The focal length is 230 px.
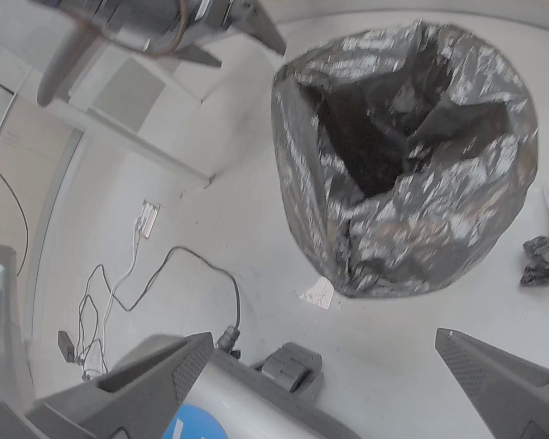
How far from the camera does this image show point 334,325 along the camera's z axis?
0.377 meters

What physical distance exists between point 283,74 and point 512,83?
8.46 inches

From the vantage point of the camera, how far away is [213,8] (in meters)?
0.133

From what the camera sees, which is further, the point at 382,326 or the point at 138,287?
the point at 138,287

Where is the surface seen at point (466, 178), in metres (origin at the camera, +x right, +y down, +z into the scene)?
(0.119, -0.026, 0.115)

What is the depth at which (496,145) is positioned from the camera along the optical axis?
0.108 metres

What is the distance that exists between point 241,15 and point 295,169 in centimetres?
12.4

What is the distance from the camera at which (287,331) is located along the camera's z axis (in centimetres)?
41.8

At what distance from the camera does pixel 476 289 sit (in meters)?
0.270

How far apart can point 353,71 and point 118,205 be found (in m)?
1.056

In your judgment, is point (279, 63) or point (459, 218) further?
point (279, 63)

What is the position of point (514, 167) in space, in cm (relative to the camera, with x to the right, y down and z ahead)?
(15.1, -3.4, 10.0)

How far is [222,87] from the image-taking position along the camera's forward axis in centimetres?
77.1

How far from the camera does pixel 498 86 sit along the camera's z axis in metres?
0.114

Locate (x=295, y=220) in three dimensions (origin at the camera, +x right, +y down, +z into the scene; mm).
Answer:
(16, 1, 189)

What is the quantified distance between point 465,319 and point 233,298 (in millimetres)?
442

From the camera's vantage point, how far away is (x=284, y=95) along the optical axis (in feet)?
0.673

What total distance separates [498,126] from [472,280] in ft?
0.889

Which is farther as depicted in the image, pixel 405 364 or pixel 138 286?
pixel 138 286

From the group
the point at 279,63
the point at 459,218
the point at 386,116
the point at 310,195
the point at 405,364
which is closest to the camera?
the point at 459,218

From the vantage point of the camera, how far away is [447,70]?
17.2cm

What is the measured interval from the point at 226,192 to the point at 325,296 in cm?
35.1

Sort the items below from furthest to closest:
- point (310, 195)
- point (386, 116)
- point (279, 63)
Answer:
1. point (279, 63)
2. point (386, 116)
3. point (310, 195)
